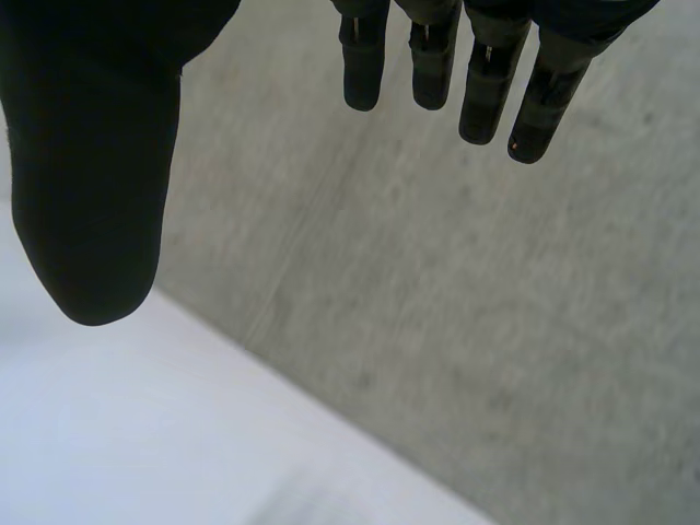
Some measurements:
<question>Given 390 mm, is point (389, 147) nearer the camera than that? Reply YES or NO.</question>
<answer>NO</answer>
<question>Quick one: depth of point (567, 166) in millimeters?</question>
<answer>Roughly 598 mm</answer>
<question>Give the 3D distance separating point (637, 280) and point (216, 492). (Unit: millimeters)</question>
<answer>Roughly 575 mm</answer>
